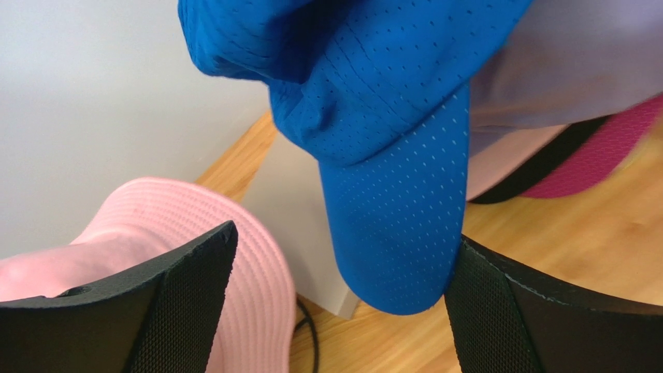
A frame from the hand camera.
Test item: indicate whether the brim located at 171,207 is located left or right of the gripper.
Answer:
left
What distance along the pointing axis separates the jaws from the brim located at 171,207? Use millimeters.
Answer:
76
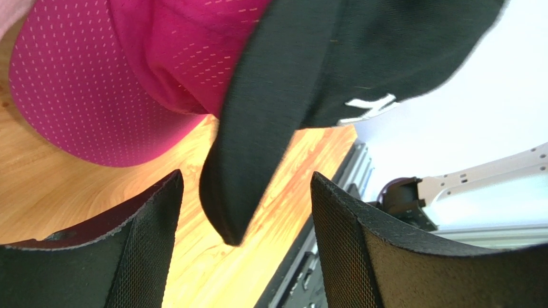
Test item: indicate whether the black cap located at 369,32 is located left or right of the gripper.
Answer:
right
What distance along the pointing axis separates the jaws from the black cap located at 369,32? Use millimeters.
Answer:
31
